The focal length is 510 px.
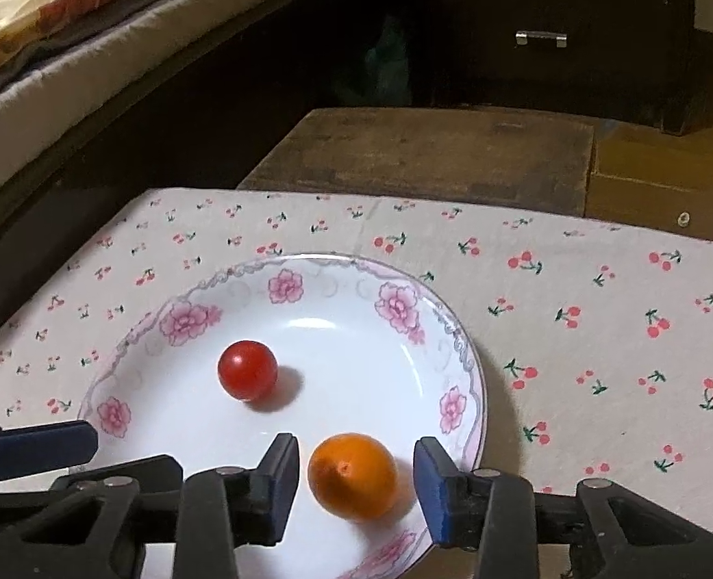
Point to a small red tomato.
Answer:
(247,369)

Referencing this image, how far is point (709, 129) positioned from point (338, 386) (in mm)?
973

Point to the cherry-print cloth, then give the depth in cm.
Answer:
(692, 347), 20.8 cm

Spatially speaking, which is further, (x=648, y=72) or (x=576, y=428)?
(x=648, y=72)

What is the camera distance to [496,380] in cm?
22.6

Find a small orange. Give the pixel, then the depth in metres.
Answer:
[353, 477], 0.169 metres

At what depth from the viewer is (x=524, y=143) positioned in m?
0.382

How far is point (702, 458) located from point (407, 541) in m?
0.132

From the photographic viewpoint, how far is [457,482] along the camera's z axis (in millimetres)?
102

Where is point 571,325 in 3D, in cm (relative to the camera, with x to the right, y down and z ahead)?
(10.7, 1.7, 23.8)

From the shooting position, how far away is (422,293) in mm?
228

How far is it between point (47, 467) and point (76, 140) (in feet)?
1.091

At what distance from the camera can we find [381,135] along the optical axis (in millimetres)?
430

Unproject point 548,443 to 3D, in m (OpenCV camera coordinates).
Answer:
(0.081, 0.064, 0.197)

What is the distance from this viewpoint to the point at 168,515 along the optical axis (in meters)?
0.082

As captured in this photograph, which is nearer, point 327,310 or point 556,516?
point 556,516

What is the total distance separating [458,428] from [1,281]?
35.1 centimetres

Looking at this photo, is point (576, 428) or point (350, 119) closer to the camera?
point (576, 428)

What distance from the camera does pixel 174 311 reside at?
258 mm

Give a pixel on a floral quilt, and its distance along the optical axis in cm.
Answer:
(28, 18), 32.6 cm

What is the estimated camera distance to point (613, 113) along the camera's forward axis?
0.833 meters
